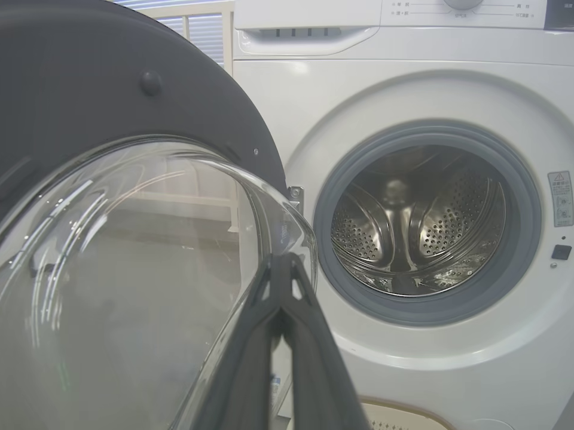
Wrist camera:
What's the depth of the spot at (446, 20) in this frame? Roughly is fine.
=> 0.33m.
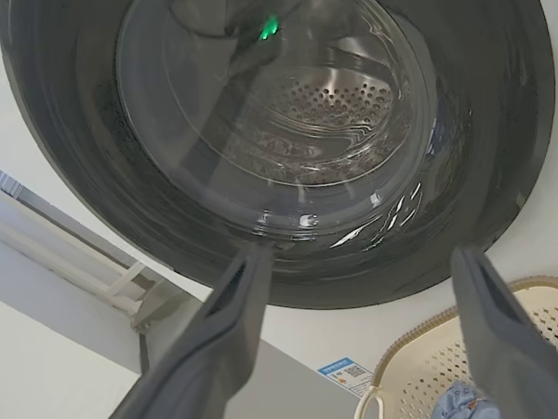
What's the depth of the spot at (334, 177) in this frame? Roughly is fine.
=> 0.51m.
